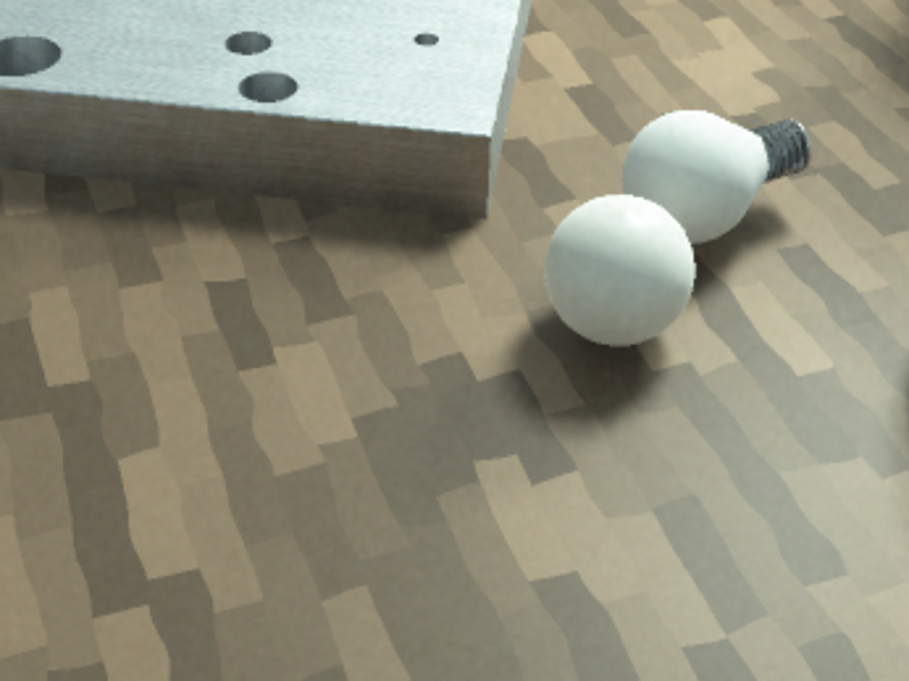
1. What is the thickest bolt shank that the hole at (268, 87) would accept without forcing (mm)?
18 mm.
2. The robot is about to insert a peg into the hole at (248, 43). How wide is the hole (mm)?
15 mm.
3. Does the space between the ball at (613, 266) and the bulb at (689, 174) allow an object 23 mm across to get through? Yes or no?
No.
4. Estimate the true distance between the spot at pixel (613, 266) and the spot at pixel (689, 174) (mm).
51 mm.
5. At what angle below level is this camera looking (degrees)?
41°.
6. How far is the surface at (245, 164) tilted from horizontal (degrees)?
90°.
